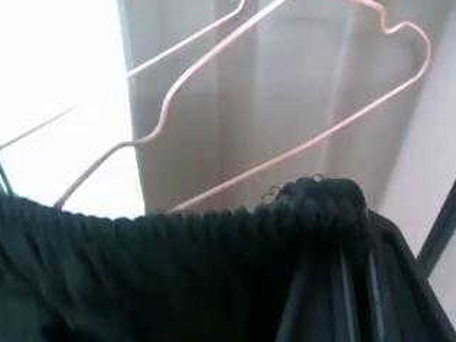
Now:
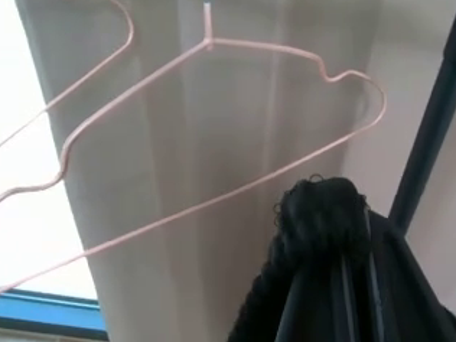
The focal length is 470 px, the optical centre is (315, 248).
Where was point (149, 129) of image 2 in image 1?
[217, 82]
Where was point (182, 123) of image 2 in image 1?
[251, 78]
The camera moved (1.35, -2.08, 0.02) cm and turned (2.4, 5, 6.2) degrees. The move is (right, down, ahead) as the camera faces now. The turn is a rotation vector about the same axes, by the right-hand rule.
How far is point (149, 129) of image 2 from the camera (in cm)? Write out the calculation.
Match in image 1: (217, 82)
Lens distortion: small
Corrected for the turn = (217, 82) rotated by (-2.4, -5, -6.2) degrees = (158, 114)
Disparity in y = 114 - 129 = -15 px
Pixels from centre = 114 - 248 = -134 px
Depth = (focal length · move down - pixels from centre · move ahead) / disparity = (470 · (-2.08) - (-134) · 0.02) / (-15) = (-977.6 - (-2.68)) / (-15) = -974.92 / (-15) = 65.0 cm
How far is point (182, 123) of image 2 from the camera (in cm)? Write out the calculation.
Match in image 1: (251, 78)
Lens distortion: small
Corrected for the turn = (251, 78) rotated by (-2.4, -5, -6.2) degrees = (193, 107)
Disparity in y = 107 - 123 = -16 px
Pixels from centre = 107 - 248 = -141 px
Depth = (focal length · move down - pixels from centre · move ahead) / disparity = (470 · (-2.08) - (-141) · 0.02) / (-16) = (-977.6 - (-2.82)) / (-16) = -974.78 / (-16) = 60.9 cm
